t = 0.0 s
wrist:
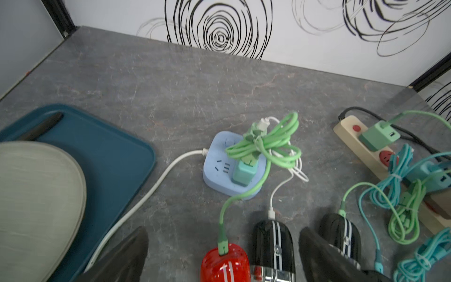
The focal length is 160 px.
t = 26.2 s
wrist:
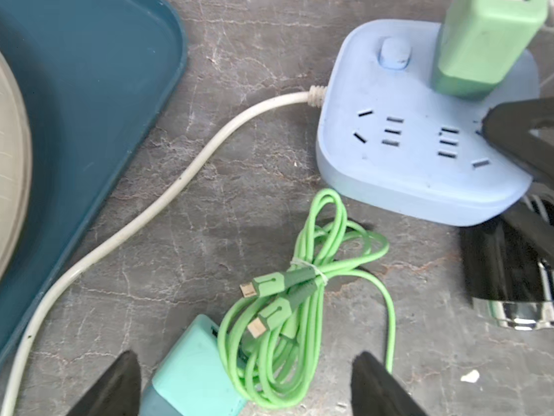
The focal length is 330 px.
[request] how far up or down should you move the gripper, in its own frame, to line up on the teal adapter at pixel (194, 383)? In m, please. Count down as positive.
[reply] +0.061
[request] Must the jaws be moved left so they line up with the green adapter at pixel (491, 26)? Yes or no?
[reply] No.
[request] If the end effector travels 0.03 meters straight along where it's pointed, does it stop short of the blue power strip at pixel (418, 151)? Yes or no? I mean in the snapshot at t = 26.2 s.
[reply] Yes.
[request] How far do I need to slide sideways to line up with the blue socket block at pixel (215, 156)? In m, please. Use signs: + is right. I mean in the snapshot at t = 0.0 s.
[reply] -0.014
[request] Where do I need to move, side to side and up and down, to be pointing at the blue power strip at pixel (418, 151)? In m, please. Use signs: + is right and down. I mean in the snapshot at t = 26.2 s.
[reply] [+0.075, -0.031]
